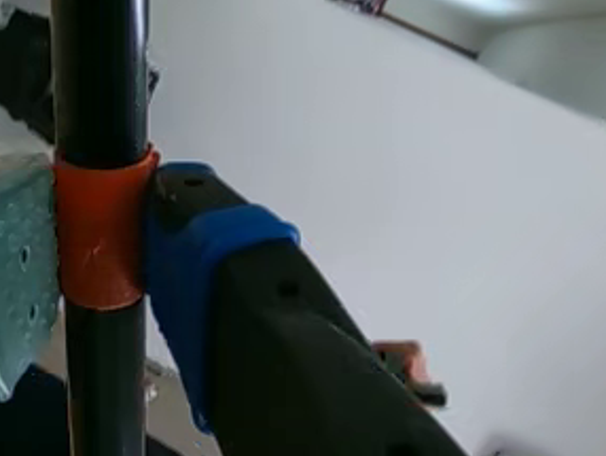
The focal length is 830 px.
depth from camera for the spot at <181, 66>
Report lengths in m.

Somewhere near 2.248m.

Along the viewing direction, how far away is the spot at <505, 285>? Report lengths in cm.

I'd say 237.7cm.

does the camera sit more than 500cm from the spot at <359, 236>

no

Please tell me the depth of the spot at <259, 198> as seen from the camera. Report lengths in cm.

Approximately 232.4cm.

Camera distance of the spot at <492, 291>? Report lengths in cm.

Roughly 238.0cm.

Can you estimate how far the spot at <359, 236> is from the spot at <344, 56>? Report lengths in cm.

Looks like 49.6cm.

